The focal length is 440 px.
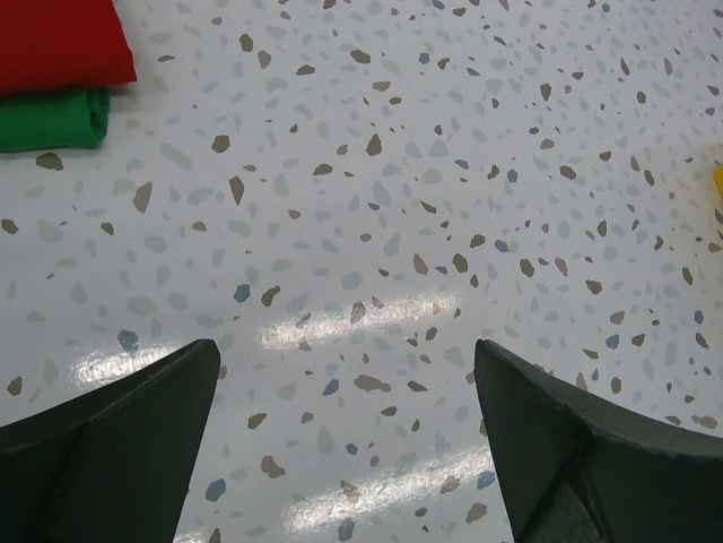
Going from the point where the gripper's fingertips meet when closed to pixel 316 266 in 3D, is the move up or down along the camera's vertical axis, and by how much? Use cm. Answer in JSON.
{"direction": "up", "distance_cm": 3.2}

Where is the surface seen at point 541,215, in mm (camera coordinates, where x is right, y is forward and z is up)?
(177, 449, 61)

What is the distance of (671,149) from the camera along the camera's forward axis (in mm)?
527

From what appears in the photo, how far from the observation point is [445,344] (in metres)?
0.384

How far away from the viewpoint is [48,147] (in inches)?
13.37

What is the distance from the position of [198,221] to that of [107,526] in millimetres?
302

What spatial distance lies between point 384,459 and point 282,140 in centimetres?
28.6

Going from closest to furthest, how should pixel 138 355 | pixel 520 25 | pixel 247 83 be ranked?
pixel 138 355 < pixel 247 83 < pixel 520 25

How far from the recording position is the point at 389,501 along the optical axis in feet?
1.107

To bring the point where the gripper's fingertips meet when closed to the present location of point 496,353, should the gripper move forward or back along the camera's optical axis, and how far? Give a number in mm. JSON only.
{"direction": "back", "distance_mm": 22}

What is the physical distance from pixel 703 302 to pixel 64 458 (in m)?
0.577

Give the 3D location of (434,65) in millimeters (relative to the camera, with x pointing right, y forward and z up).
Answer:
(70, 467, 224)

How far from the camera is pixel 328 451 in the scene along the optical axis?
336mm

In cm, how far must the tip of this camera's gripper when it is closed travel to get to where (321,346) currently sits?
21.3

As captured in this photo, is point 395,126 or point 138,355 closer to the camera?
point 138,355

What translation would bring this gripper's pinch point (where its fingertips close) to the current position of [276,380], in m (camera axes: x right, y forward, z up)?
(-0.063, 0.192, -0.057)

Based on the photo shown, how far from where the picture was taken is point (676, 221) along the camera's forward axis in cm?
49.6

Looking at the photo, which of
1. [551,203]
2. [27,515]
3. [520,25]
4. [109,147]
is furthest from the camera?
[520,25]

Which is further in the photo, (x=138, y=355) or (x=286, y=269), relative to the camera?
(x=286, y=269)

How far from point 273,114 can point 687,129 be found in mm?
507

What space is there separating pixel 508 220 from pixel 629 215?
154 millimetres

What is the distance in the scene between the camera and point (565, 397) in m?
0.093

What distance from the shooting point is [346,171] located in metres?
0.405

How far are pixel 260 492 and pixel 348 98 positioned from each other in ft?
1.153

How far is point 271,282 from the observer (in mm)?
360

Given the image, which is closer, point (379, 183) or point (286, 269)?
point (286, 269)

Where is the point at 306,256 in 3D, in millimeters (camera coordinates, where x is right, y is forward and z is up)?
(-53, 374, 16)
